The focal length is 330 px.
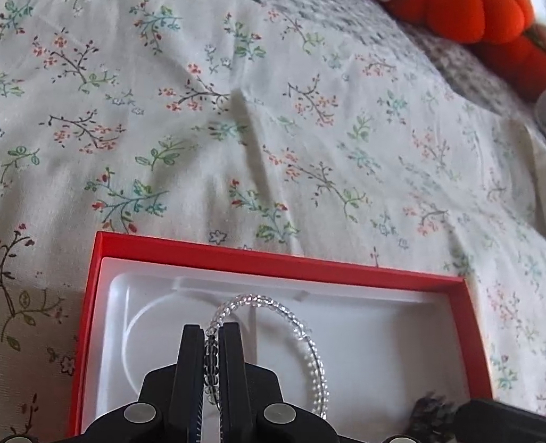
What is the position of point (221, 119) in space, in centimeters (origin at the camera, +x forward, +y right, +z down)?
(30.2, -4.0, -8.2)

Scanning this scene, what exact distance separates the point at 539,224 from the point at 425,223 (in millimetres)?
288

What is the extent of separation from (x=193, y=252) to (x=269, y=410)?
3.10 inches

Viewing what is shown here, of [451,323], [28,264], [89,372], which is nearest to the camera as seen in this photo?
[89,372]

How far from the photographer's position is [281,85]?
0.351 metres

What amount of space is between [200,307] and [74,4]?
0.964ft

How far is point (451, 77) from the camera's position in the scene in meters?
0.592

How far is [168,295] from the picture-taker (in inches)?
5.88

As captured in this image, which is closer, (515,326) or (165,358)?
(165,358)

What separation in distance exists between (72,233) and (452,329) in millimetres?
202

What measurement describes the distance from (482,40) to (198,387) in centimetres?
84.9

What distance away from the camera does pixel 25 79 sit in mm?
242

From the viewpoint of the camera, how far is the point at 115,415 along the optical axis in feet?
0.239

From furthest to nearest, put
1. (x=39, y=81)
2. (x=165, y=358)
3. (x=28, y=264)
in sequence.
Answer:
(x=39, y=81) > (x=28, y=264) > (x=165, y=358)

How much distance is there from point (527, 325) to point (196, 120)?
34.2 centimetres

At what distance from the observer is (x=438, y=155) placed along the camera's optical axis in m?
0.421

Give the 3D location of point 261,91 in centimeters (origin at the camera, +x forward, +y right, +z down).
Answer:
(34.2, -0.8, -11.8)

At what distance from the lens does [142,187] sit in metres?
0.215

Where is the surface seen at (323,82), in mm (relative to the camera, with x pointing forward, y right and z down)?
(368, 53, -136)

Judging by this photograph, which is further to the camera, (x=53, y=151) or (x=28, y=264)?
(x=53, y=151)

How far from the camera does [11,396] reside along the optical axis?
12.3cm

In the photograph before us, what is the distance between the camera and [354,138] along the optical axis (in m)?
0.372

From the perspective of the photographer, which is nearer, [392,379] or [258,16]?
[392,379]
